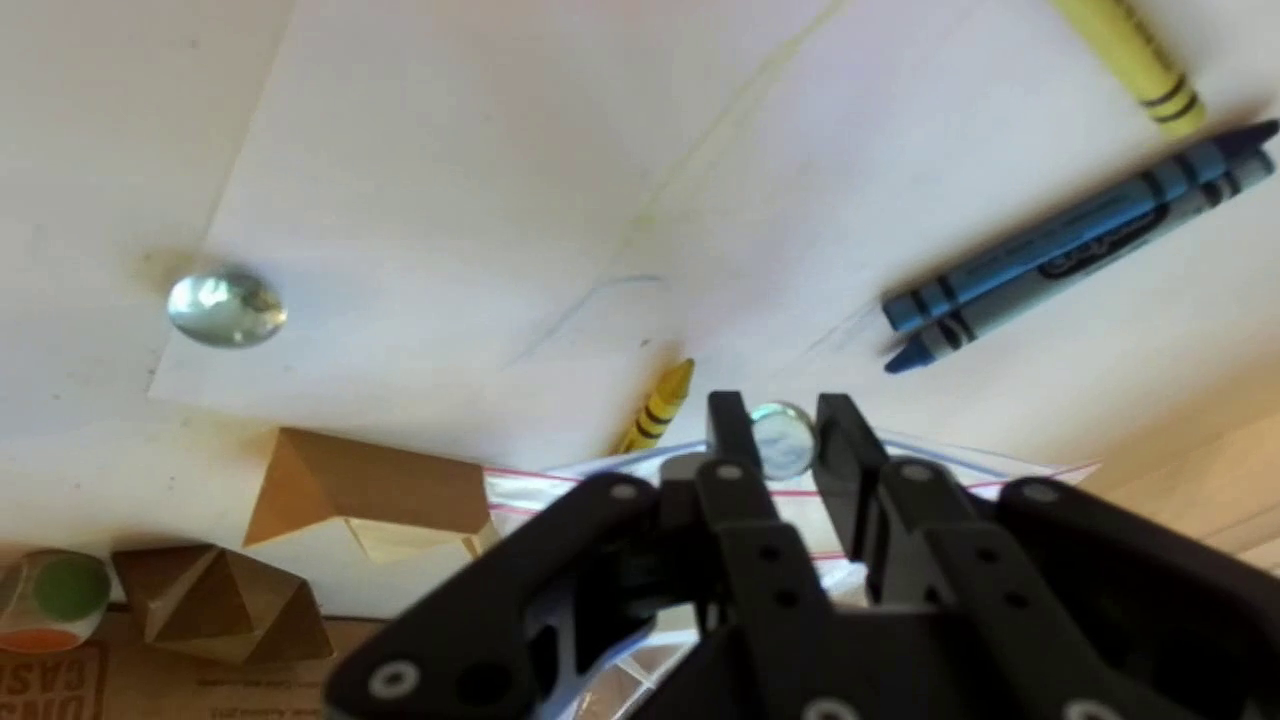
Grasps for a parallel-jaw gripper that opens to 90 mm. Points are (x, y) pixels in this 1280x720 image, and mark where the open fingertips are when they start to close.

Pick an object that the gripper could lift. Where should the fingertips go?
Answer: [[221, 441], [507, 509]]

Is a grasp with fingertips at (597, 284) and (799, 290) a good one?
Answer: No

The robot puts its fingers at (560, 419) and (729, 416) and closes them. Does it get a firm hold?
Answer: Yes

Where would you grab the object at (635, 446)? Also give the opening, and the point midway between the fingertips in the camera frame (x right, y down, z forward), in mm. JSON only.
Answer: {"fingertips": [[596, 405], [708, 409]], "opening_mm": 31, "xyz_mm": [2, 12, 189]}

